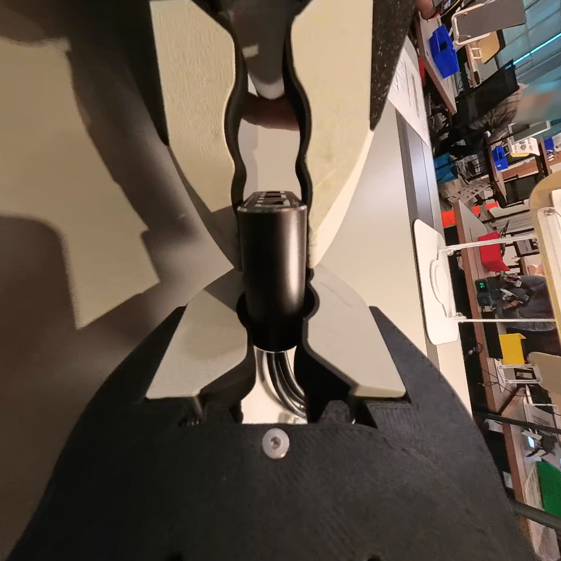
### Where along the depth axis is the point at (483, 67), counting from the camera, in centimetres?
Close to 372.1 centimetres.

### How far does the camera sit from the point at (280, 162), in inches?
9.1 inches or so.

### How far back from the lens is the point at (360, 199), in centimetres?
Roughly 32.0 centimetres.

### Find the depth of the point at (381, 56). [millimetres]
76 millimetres.

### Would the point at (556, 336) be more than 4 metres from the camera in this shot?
no

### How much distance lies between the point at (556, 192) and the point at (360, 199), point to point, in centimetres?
34.1 centimetres

